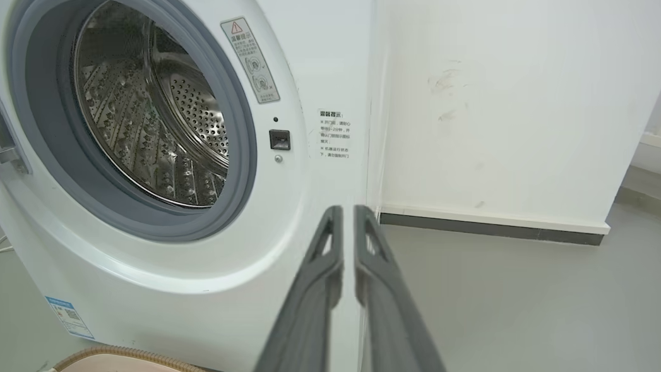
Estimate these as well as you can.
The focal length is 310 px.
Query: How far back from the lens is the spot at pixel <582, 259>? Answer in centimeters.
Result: About 85.0 cm
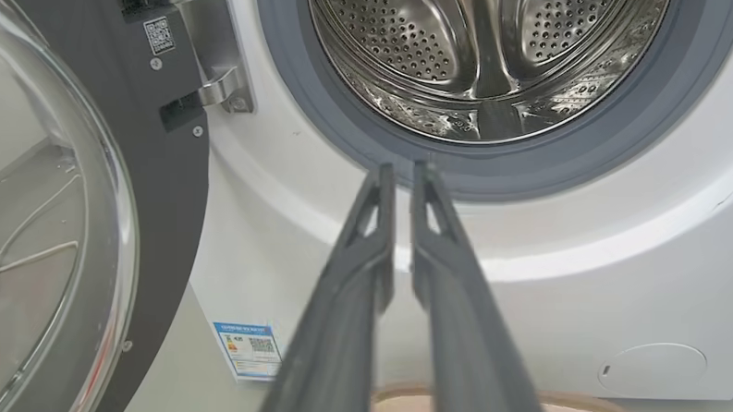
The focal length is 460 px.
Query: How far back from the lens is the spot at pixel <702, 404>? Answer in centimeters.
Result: About 54.2 cm
